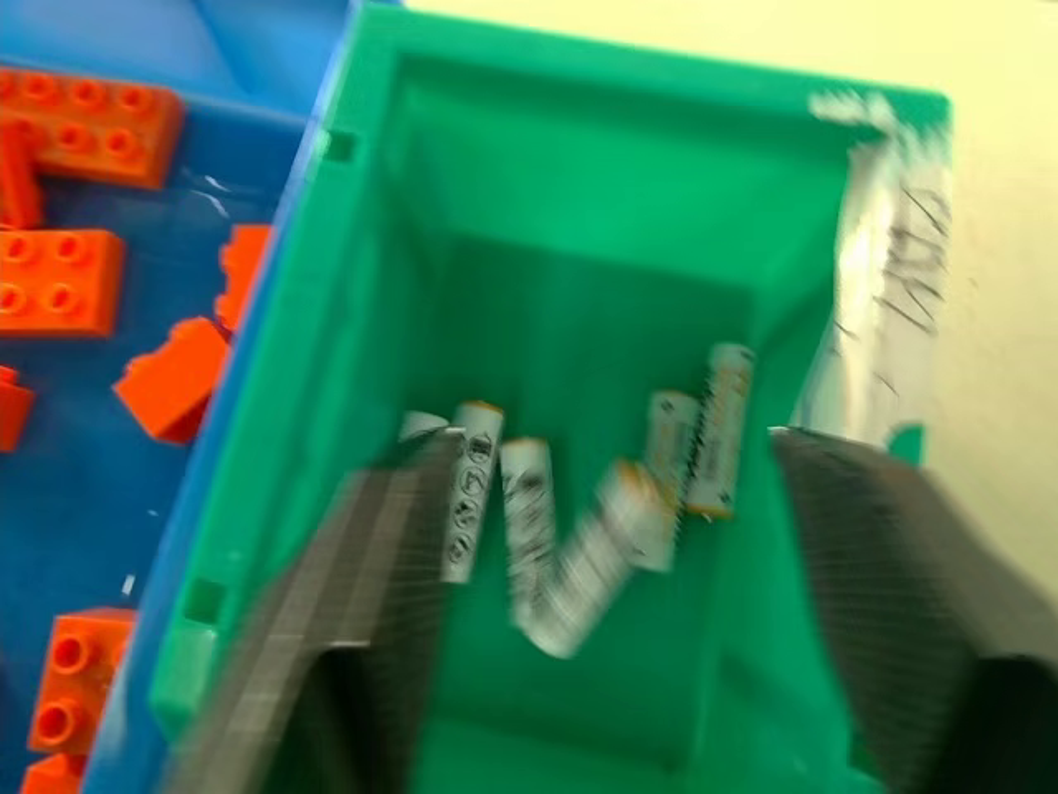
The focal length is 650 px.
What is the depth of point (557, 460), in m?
0.19
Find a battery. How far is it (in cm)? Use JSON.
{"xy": [714, 472], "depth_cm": 18.5}
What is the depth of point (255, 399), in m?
0.12
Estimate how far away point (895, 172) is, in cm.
12.8
